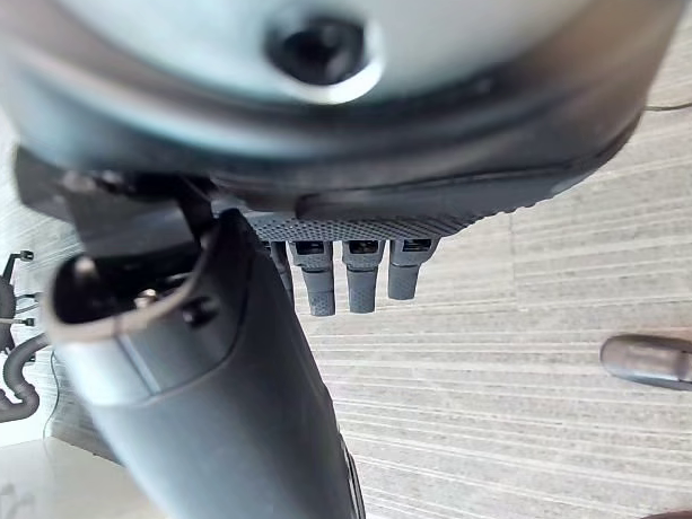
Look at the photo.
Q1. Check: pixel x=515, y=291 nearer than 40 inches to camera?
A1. Yes

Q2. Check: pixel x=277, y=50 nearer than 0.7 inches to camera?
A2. No

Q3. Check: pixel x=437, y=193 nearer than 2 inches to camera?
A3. No

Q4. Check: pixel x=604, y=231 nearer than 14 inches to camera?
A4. No

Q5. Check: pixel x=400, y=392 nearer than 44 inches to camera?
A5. Yes

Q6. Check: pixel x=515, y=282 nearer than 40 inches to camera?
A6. Yes

